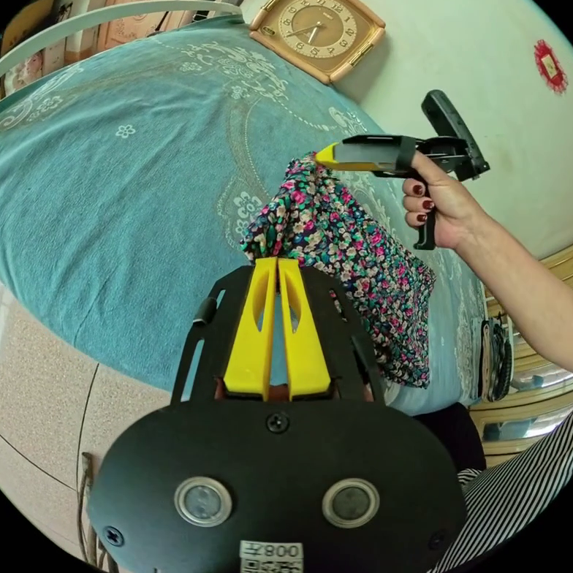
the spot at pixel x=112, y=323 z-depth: 14.6 centimetres
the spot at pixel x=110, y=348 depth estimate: 14.5 centimetres
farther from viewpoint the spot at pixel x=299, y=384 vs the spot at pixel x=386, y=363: The spot at pixel x=386, y=363
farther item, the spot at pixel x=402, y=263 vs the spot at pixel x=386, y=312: The spot at pixel x=402, y=263
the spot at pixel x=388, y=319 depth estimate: 32.5 centimetres
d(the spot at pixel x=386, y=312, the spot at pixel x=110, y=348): 38.0 centimetres
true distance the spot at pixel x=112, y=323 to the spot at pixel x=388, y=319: 37.9 centimetres
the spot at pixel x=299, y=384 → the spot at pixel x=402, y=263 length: 40.9 centimetres
